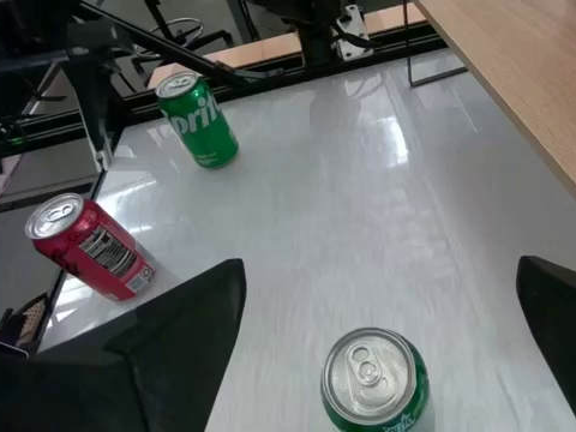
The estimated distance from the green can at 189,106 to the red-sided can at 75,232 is 202 millimeters.
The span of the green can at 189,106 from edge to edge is 62 millimeters.
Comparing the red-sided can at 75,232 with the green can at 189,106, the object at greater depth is the green can.
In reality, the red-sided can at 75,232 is 65 millimeters wide.
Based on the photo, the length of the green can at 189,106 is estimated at 128 millimeters.
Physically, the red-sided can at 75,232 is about 129 millimeters in length.
